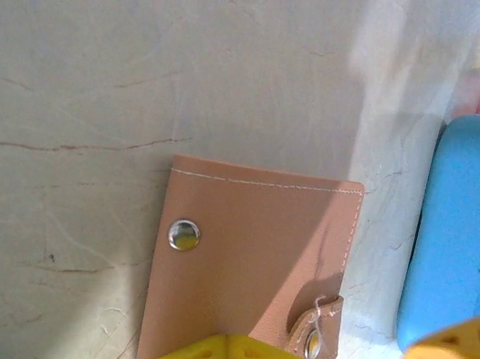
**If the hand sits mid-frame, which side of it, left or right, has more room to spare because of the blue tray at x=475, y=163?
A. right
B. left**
B.

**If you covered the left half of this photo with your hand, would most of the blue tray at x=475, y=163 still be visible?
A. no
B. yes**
B.

